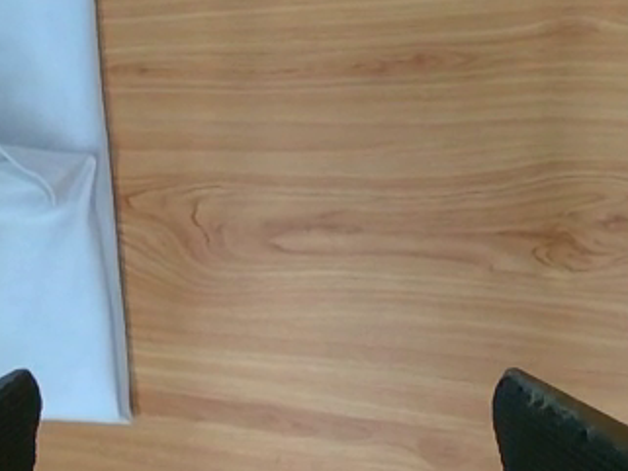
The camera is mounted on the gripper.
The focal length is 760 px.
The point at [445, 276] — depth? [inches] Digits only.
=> 13.8
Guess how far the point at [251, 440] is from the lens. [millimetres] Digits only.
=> 385
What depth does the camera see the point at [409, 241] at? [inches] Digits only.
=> 13.9
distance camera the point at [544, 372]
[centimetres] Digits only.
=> 33.8
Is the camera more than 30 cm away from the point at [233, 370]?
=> Yes
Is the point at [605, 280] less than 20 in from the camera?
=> Yes
